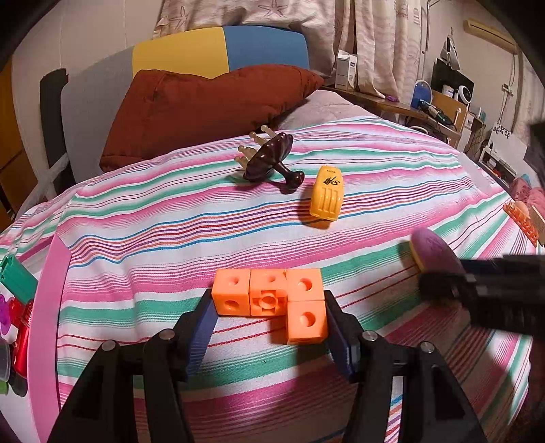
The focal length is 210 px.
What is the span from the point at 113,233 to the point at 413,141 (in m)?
0.606

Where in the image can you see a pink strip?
[48, 307]

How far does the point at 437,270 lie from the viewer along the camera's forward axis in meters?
0.111

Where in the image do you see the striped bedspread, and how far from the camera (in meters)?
(170, 221), 0.172 meters

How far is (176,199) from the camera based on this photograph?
0.646 ft

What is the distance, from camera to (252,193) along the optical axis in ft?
0.671

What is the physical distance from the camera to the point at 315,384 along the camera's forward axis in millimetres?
88

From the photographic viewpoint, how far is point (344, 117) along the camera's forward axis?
1.462 ft

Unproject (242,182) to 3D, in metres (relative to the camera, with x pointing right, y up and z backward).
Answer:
(-0.027, 0.059, -0.218)

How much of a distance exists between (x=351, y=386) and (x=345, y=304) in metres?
0.054

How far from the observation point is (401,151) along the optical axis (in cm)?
32.2

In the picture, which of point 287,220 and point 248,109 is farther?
point 248,109

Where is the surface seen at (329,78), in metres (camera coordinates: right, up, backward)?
(0.350, 0.908, -0.901)

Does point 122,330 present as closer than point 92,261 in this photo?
Yes

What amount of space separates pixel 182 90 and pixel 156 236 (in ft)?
1.150

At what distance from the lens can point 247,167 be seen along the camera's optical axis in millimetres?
186

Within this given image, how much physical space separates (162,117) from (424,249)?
46.0 centimetres

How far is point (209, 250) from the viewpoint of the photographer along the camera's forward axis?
150mm

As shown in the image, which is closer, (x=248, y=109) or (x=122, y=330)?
(x=122, y=330)

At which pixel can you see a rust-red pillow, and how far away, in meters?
[204, 109], 0.343 meters
